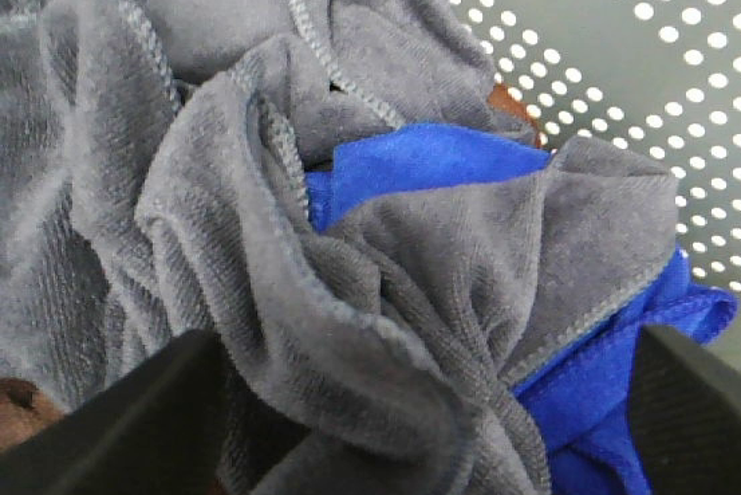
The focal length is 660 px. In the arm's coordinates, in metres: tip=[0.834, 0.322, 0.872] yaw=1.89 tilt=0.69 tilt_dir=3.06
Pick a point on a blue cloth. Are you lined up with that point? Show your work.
Blue cloth: pixel (576, 395)
Where the gripper would land if it went straight down: (404, 375)
Gap right in the picture ≈ 0.075 m
Gap up in the picture ≈ -0.005 m
Picture right, in the arm's axes = (cos(yaw), sin(yaw)) = (cos(1.89), sin(1.89)) = (-0.314, 0.949)
Picture up, in the arm's axes = (-sin(yaw), cos(yaw)) = (-0.949, -0.314)
Move = gap right * picture right + gap up * picture up = 0.075 * (-0.314, 0.949) + (-0.005) * (-0.949, -0.314) = (-0.019, 0.073) m
Goal = tip + move = (0.834, 0.322) + (-0.019, 0.073) = (0.815, 0.395) m
Distance to move = sqrt((-0.019)^2 + 0.073^2) = 0.075 m
Lined up (within 0.02 m)? 0.075 >= 0.02, so no
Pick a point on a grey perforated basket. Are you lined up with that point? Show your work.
Grey perforated basket: pixel (645, 35)
Where the gripper would land if it went straight down: (404, 375)
Gap right in the picture ≈ 0.084 m
Gap up in the picture ≈ 0.104 m
Picture right, in the arm's axes = (cos(yaw), sin(yaw)) = (cos(1.89), sin(1.89)) = (-0.314, 0.949)
Picture up, in the arm's axes = (-sin(yaw), cos(yaw)) = (-0.949, -0.314)
Move = gap right * picture right + gap up * picture up = 0.084 * (-0.314, 0.949) + 0.104 * (-0.949, -0.314) = (-0.125, 0.047) m
Goal = tip + move = (0.834, 0.322) + (-0.125, 0.047) = (0.709, 0.369) m
Distance to move = sqrt((-0.125)^2 + 0.047^2) = 0.134 m
Lined up (within 0.02 m)? 0.134 >= 0.02, so no
